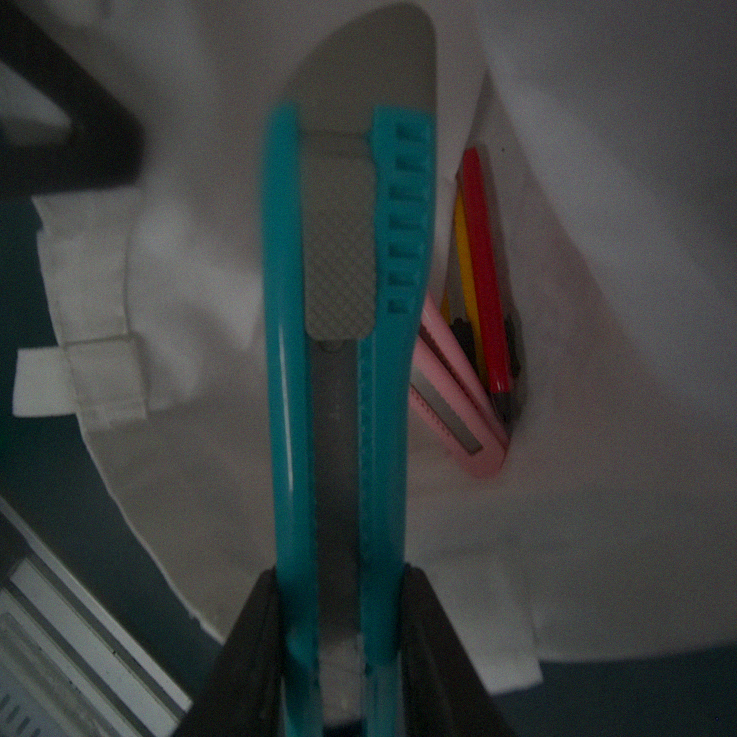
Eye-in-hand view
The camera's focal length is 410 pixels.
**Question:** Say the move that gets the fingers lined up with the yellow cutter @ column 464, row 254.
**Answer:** Needs 85 mm to the right and 28 mm up to point at the yellow cutter @ column 464, row 254.

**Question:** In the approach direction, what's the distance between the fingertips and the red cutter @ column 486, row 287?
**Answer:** 188 mm.

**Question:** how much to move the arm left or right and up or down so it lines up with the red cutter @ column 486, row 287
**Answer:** That's 97 mm to the right and 13 mm up.

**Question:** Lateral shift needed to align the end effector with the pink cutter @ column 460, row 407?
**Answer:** It's 76 mm to the right.

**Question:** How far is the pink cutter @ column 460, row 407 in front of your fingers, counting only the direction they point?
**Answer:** Around 141 mm forward.

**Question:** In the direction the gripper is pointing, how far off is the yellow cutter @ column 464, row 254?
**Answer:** 202 mm in the pointing direction.

